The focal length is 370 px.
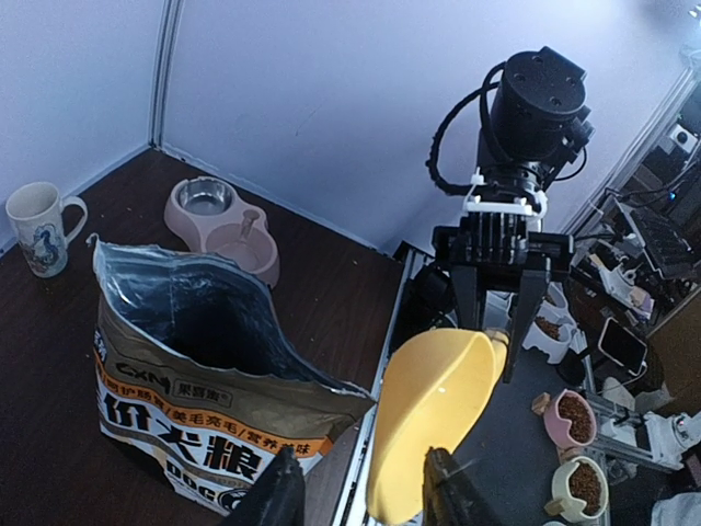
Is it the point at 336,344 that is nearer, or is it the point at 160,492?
the point at 160,492

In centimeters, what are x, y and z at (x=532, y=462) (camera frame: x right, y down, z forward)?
(32.3, 35.3, 57.6)

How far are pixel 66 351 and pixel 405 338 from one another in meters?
0.582

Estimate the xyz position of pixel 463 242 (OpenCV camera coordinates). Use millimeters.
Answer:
(71, -21, 243)

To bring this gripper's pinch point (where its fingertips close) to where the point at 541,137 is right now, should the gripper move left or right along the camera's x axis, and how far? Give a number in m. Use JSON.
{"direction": "right", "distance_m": 0.118}

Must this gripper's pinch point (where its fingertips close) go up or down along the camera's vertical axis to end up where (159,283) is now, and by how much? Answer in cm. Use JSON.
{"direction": "up", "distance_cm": 4.6}

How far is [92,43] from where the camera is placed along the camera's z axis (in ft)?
1.547

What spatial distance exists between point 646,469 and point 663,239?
60.7 centimetres

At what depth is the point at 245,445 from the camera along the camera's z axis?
0.774 feet

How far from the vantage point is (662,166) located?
22.01 inches

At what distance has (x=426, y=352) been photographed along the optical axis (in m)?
0.141

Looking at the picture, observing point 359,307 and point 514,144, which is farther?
point 359,307

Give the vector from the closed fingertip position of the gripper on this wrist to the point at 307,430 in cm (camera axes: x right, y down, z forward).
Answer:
(-3.7, 5.4, 14.2)

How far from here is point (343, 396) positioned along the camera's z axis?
21.8cm

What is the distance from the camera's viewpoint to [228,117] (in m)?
0.770

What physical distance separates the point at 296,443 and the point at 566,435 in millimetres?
604

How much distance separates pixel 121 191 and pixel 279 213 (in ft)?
1.190

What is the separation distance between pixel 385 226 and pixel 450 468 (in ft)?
2.620

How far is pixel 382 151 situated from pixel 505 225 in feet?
1.853

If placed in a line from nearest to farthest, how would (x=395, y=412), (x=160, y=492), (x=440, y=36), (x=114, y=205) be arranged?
(x=395, y=412) → (x=160, y=492) → (x=440, y=36) → (x=114, y=205)

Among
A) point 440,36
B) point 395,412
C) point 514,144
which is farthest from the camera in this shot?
point 440,36

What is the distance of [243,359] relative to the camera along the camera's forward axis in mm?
306

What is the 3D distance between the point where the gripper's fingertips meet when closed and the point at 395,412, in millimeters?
34

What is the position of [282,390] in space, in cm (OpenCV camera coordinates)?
(-4.7, 7.0, 21.1)

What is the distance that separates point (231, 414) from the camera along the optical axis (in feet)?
0.736

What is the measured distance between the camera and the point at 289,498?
68 millimetres
